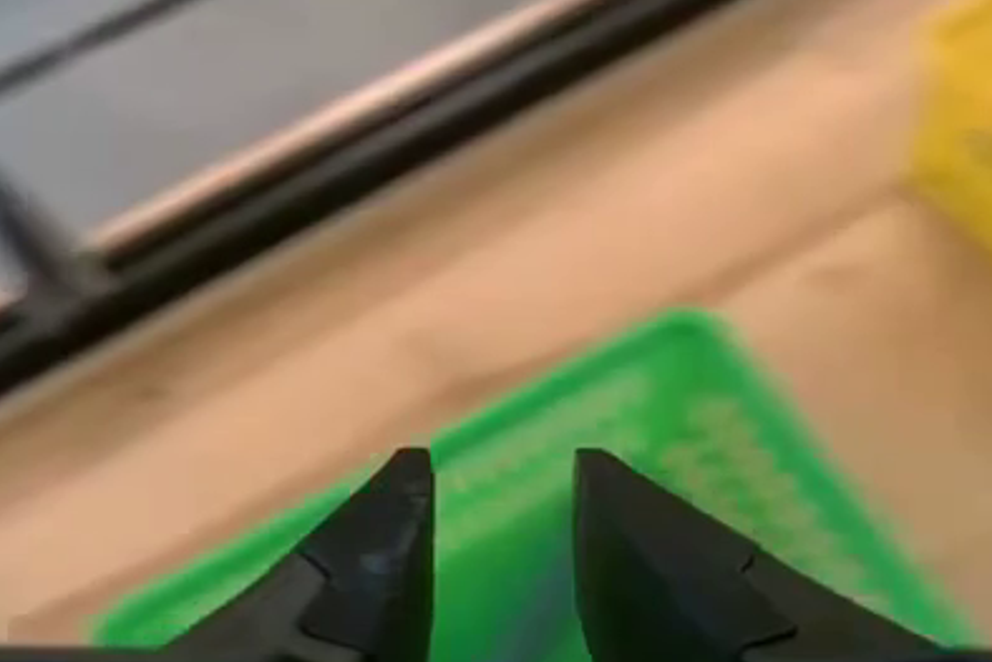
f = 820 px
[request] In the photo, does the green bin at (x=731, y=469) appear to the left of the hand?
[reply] no
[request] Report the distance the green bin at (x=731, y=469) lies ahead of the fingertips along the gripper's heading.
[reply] approx. 7.0 centimetres
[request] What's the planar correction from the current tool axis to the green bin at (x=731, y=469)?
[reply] 5.7 centimetres to the right / 3.4 centimetres down
